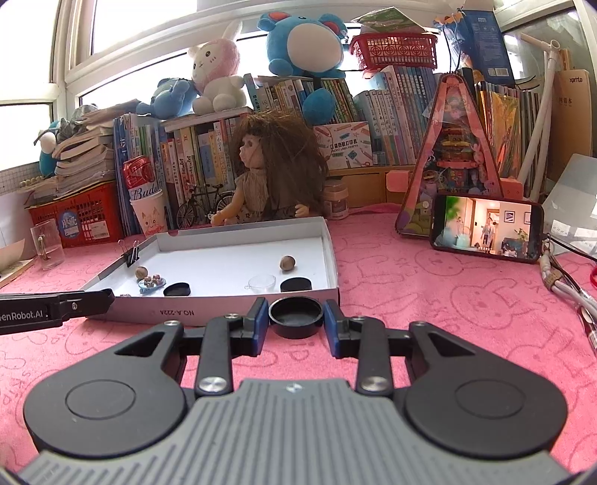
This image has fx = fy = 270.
Give me the depth of the small blue toy seen at 151,282. Don't guess: give null if it isn't shown.
It's roughly 12.5 inches from the lens.
How far does the pink cloth seen at 448,310 lie from the point of view of this shot? Don't guess: give null if it isn't shown.
The depth is 8.9 inches.
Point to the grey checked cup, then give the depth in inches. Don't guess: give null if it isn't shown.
null
